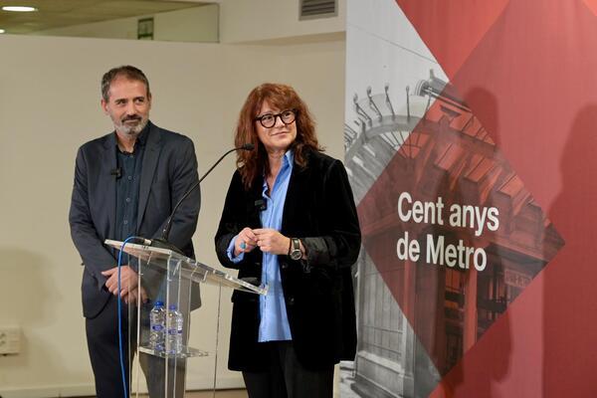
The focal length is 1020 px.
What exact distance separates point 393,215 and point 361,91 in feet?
2.02

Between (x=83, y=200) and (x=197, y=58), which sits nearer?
(x=83, y=200)

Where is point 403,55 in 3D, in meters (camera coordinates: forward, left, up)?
(4.39, -0.45, 0.62)

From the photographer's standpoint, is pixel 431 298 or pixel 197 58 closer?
pixel 431 298

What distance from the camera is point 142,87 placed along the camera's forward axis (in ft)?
13.3

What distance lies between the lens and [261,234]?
3182 millimetres

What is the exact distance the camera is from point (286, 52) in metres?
6.93

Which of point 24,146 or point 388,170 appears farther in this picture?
point 24,146

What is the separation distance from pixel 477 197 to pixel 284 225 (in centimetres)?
99

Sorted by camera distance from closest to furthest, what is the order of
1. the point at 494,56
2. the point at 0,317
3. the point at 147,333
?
the point at 147,333 < the point at 494,56 < the point at 0,317

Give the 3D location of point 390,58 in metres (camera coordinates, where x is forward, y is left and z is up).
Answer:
(4.45, -0.40, 0.62)

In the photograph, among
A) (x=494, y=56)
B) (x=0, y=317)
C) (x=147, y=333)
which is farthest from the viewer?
(x=0, y=317)

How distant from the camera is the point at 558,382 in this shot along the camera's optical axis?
362 centimetres

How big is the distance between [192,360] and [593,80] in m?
1.68

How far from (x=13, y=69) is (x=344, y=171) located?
3664mm

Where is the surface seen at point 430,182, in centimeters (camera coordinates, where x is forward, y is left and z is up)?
(422, -55, 7)

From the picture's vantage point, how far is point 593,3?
3516 mm

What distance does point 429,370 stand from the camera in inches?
167

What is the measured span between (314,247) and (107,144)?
1.30 meters

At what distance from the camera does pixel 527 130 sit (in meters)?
3.75

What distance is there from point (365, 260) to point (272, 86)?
145cm

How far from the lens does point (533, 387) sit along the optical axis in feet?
12.2

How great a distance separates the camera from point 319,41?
6.68 metres
